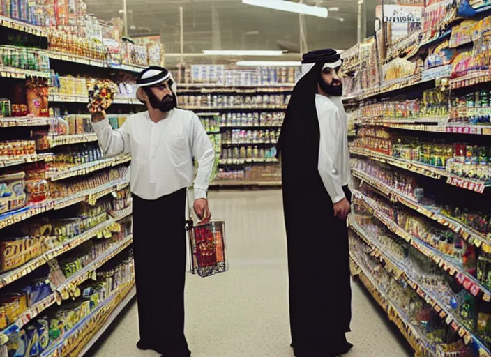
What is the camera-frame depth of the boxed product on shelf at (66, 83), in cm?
348.2
